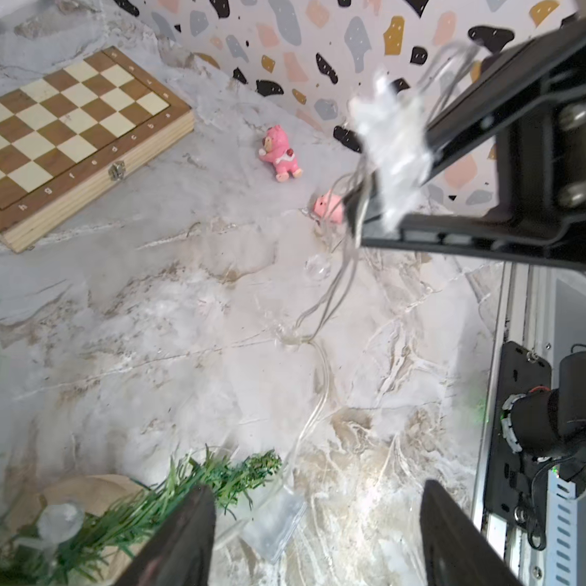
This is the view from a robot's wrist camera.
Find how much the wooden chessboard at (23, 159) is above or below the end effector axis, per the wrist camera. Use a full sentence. In the gripper frame, the vertical correction needed to align with the wooden chessboard is 5.3 centimetres up.
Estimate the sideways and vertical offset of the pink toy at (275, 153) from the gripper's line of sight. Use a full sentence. In the wrist camera view, aligning the jaws with the pink toy at (275, 153) takes a move of 5.6 centimetres to the left and 4.7 centimetres up.
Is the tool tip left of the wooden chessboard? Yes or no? no
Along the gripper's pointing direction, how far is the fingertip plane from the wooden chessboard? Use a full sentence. The fingertips would draw level with the wooden chessboard after a forward move of 28.9 centimetres.
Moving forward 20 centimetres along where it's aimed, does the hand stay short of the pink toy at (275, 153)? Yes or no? yes
